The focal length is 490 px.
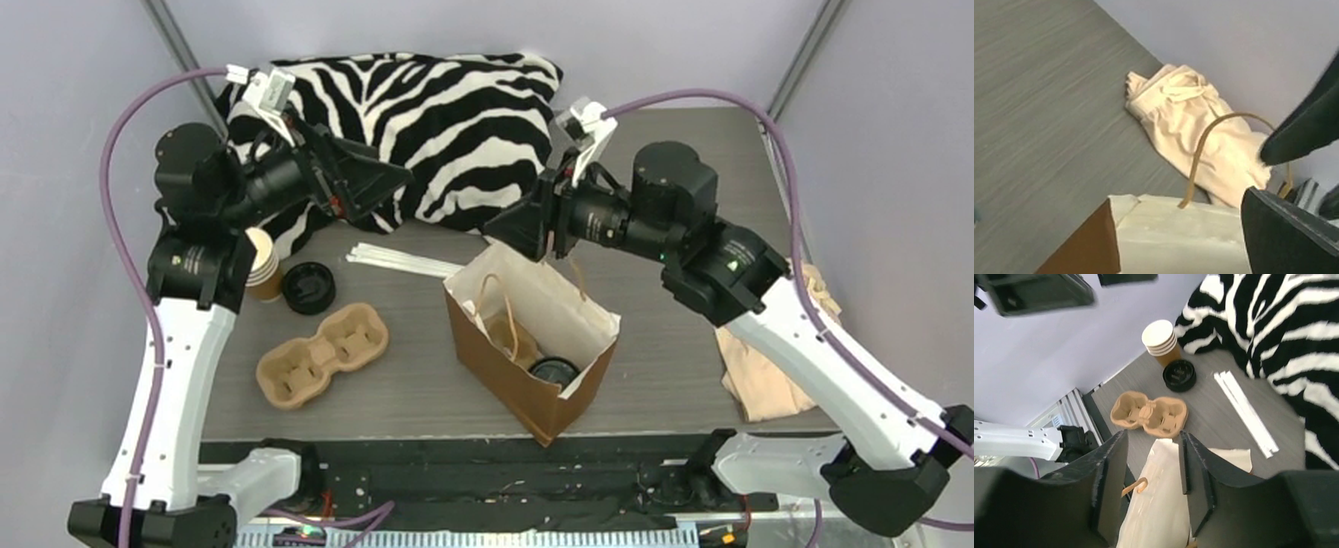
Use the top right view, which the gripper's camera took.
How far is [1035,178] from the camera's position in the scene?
0.643 m

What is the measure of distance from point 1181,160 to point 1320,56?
0.293 meters

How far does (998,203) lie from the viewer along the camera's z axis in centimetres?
59.3

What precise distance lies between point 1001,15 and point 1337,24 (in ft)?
1.791

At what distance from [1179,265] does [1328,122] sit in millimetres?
224

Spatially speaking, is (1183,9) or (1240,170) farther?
(1183,9)

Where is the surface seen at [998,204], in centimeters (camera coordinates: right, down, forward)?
(-19.7, 8.4, 59.2)

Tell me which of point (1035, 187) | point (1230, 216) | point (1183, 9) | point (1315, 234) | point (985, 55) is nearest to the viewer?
point (1315, 234)

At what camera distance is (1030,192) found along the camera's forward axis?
62.8 centimetres

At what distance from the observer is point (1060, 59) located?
80.5 cm

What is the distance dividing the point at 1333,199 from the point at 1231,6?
0.690 metres

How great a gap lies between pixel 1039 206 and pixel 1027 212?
0.066ft

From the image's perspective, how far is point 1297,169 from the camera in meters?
0.972

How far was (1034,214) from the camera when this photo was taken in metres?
0.611

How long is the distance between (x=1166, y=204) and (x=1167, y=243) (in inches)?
2.30

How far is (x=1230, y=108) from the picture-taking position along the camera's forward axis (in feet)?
3.086

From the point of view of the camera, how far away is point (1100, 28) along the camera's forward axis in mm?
912

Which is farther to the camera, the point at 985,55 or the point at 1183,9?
the point at 1183,9

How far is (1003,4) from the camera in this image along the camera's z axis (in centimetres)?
80.9

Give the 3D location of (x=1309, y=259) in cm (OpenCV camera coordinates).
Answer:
(3.1, 2.5, 10.4)

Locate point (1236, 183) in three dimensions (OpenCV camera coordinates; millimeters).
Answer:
(127, 76, 810)

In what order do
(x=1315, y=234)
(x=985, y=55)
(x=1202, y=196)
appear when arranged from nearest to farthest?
1. (x=1315, y=234)
2. (x=985, y=55)
3. (x=1202, y=196)

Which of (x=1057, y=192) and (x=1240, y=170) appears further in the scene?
(x=1240, y=170)
